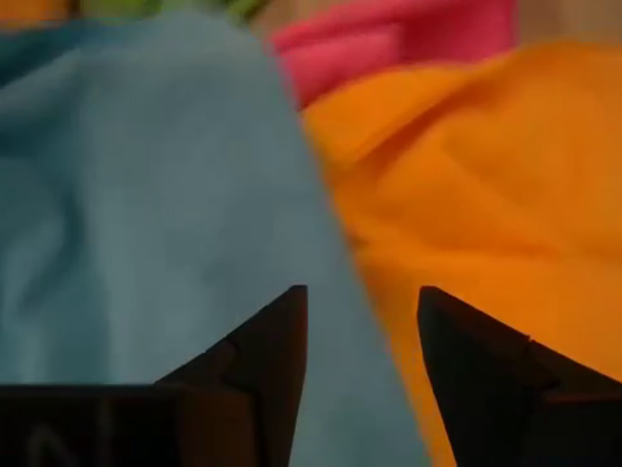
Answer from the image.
Q1. How far should the end effector advance along its axis to be level with the soft blue microfiber towel at (123, 214)? Answer in cm. Roughly is fine.
A1. 7cm.

Q2. For a straight-on approach to the orange towel at (494, 167), what lateral and vertical repositioning does the gripper need first? Answer in cm. Roughly is fine.
A2. Right 6cm; up 2cm.

Q3. What forward advance puts the fingertips level with the orange towel at (494, 167)? Answer in cm. Roughly is fine.
A3. 10cm.

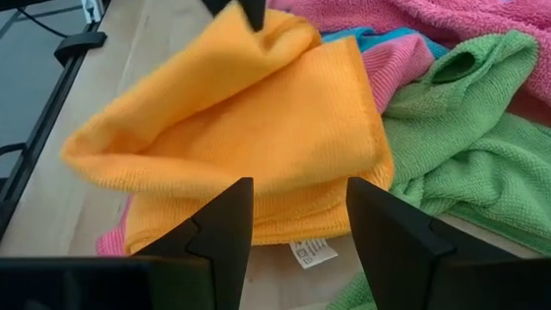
Q4. How far should the end effector advance along its axis to be level with the orange towel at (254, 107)? Answer in cm. Roughly is fine.
A4. 7cm.

Q5. For a straight-on approach to the orange towel, what lateral and vertical repositioning does the gripper need first? Answer in cm. Roughly is fine.
A5. Left 2cm; up 1cm.

Q6. What forward advance puts the fingertips level with the blue cloth at (368, 38)? Answer in cm. Roughly is fine.
A6. 16cm.

